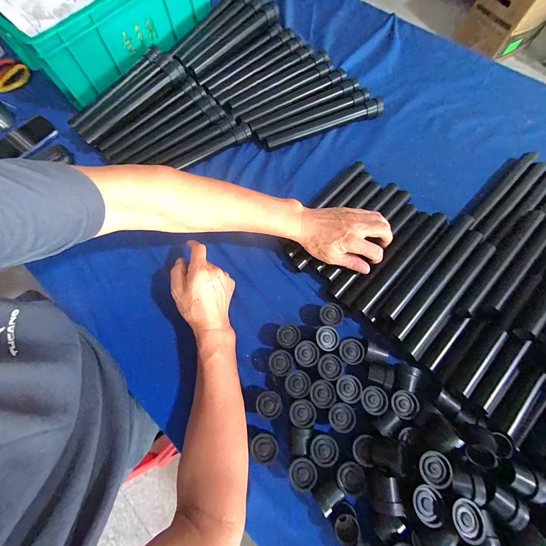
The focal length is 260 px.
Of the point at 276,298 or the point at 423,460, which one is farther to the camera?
the point at 276,298

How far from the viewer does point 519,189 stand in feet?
1.49

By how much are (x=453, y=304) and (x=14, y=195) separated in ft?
1.68

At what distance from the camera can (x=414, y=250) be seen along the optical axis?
41.7 centimetres

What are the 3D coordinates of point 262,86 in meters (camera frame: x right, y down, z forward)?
(-0.023, -0.407, 0.560)

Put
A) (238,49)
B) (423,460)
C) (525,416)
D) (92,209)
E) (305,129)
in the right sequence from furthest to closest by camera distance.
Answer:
(238,49)
(305,129)
(525,416)
(423,460)
(92,209)

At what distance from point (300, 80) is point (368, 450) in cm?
68.8

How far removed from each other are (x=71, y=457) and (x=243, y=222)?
30.8 cm

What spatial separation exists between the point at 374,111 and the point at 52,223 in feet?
1.89

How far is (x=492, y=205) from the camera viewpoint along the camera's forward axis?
1.479ft

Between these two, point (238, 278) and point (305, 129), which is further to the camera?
point (305, 129)

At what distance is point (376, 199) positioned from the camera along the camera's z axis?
1.511 feet

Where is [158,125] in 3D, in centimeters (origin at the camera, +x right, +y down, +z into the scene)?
(-23.7, -30.6, 53.1)

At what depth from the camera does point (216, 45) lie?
56.5 cm

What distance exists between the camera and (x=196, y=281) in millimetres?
360

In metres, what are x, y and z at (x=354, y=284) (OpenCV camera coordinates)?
(0.132, 0.019, 0.417)

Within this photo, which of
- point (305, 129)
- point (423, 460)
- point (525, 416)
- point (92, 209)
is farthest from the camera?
point (305, 129)

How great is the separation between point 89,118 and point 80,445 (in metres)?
0.57

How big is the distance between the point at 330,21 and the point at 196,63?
0.38m

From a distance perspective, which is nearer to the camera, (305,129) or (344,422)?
(344,422)

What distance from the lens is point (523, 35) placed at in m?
1.33

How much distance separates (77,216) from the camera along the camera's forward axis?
0.798ft

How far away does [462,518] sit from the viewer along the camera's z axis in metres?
0.27
